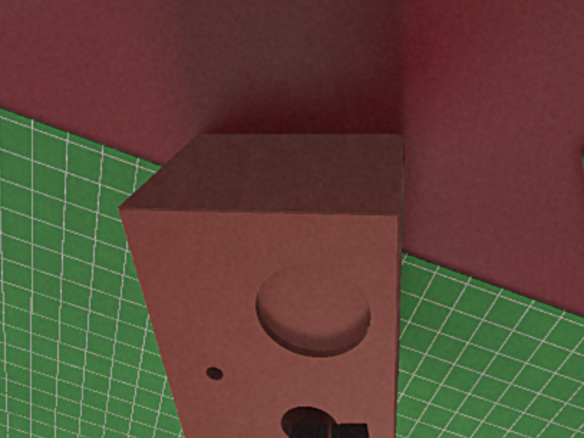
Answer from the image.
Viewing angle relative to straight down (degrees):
30
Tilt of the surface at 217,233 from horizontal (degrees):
0
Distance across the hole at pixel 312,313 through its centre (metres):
0.033
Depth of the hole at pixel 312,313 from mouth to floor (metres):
0.003
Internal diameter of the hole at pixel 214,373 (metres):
0.006
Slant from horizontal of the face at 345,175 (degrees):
90
